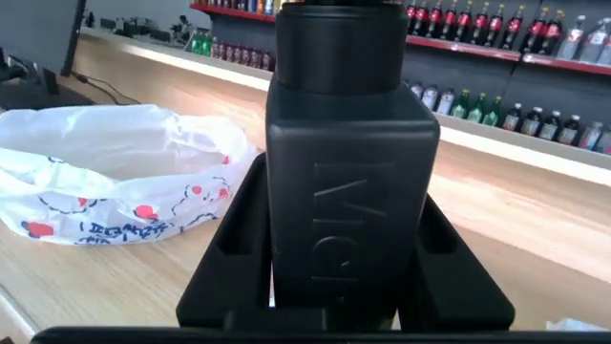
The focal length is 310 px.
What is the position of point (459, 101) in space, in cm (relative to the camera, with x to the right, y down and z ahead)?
(90.9, -41.1, 179.4)

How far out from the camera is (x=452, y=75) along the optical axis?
184.6 cm

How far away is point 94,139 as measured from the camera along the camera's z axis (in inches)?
17.83

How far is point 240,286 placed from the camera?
0.069 metres

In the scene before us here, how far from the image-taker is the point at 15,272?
304mm

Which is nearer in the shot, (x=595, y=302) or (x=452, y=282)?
(x=452, y=282)

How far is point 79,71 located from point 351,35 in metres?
1.280

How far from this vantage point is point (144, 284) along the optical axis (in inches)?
12.14

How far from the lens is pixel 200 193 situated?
36.4cm

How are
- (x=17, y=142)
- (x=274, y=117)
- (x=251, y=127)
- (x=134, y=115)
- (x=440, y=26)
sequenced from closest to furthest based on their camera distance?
(x=274, y=117) → (x=17, y=142) → (x=134, y=115) → (x=251, y=127) → (x=440, y=26)

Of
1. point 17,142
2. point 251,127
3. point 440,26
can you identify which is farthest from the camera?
point 440,26

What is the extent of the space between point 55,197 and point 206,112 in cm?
53.4

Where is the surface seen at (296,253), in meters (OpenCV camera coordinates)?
(-0.002, 0.020, 0.076)

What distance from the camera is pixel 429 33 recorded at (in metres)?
1.755

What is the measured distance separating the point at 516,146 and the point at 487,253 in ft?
0.576

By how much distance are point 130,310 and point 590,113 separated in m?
2.106

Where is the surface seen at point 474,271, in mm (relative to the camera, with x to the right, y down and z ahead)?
(42, 24, 75)

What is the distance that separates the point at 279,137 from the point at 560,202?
0.541m

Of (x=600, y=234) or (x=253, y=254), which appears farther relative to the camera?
(x=600, y=234)

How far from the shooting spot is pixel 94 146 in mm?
454

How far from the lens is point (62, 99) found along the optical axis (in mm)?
794

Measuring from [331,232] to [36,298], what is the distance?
0.338 metres
